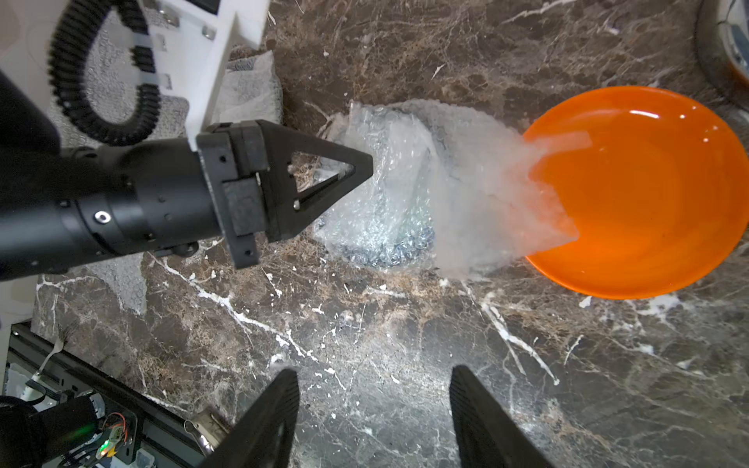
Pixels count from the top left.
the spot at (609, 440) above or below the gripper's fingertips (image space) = below
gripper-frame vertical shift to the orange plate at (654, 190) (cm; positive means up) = 2.4
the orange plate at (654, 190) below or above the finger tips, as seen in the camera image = above
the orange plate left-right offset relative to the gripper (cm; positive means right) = 21.8
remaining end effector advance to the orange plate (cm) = 13.5
